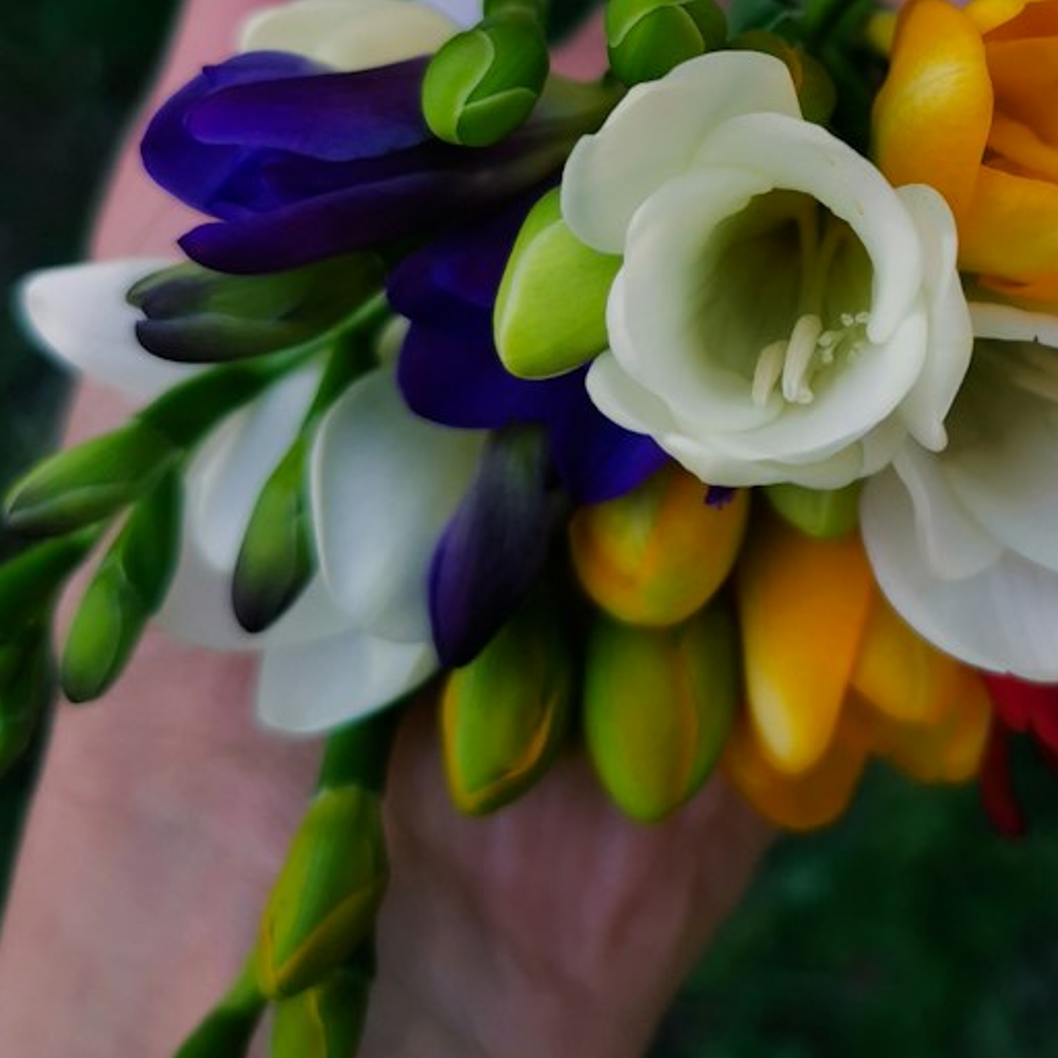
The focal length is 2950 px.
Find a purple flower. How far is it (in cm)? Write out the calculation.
Position in the image: (325, 164)
Opposite edges: (149, 158), (563, 158)
Span in pixels = 563 − 149 = 414 px
True span ≈ 3.7 cm
Distance = focal length × true span / span in pixels = 2950 × 3.7 / 414 = 26.4 cm
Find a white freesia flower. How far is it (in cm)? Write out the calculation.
Position in the image: (350, 505)
Opposite edges: (79, 269), (426, 676)
Span in pixels = √((426 − 79)² + (676 − 269)²) = 535 px
True span ≈ 5.2 cm
Distance = focal length × true span / span in pixels = 2950 × 5.2 / 535 = 28.7 cm
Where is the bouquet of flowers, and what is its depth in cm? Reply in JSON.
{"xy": [798, 222], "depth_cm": 27.8}
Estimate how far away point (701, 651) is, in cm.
28.7
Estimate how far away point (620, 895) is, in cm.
36.7
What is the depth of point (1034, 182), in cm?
25.3
